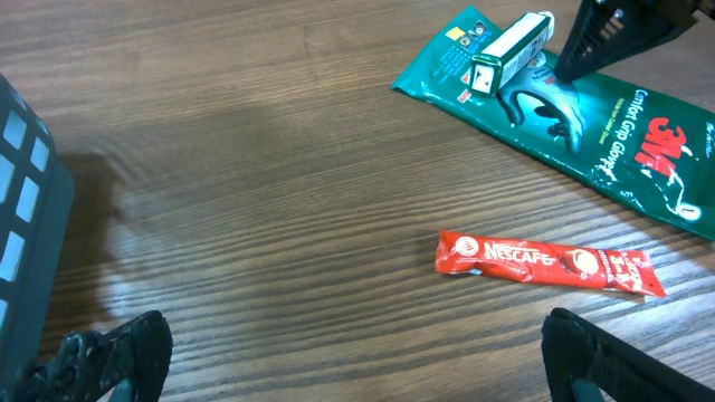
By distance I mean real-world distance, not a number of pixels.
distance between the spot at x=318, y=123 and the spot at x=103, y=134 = 18 cm
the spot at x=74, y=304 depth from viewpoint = 23 cm
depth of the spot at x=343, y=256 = 25 cm
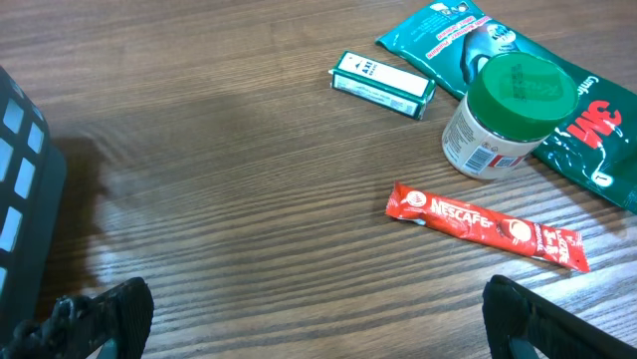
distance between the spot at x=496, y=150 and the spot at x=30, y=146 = 33 cm
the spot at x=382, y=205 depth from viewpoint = 26 cm
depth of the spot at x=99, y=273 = 23 cm
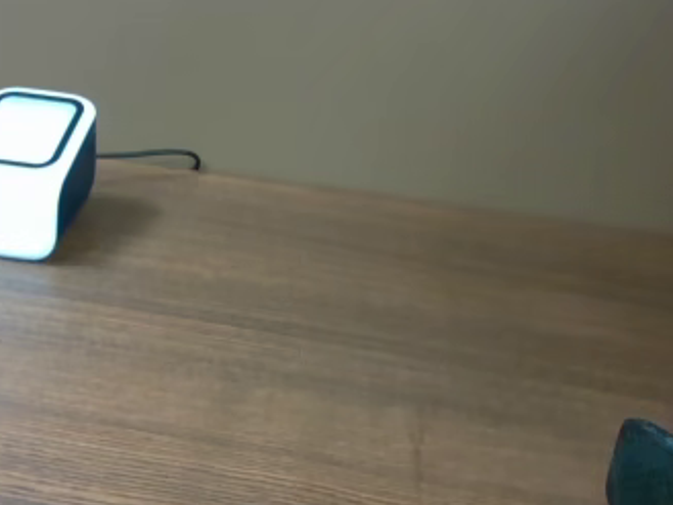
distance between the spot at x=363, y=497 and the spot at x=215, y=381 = 11 cm
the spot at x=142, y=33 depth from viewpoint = 56 cm
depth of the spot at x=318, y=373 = 40 cm
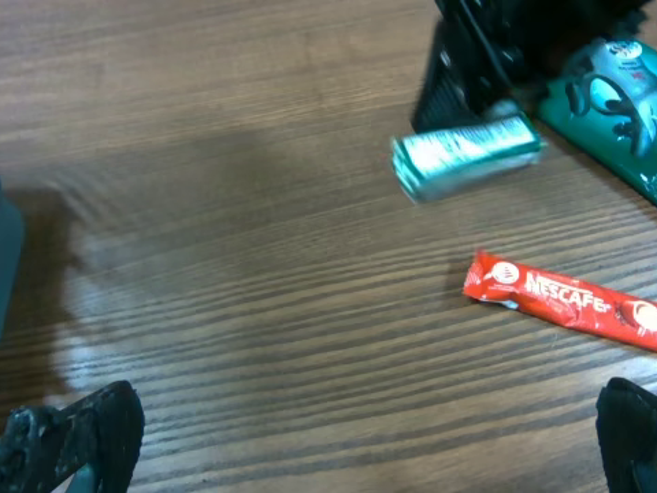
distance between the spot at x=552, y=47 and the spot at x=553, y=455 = 20 cm
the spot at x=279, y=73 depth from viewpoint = 36 cm
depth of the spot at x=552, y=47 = 21 cm
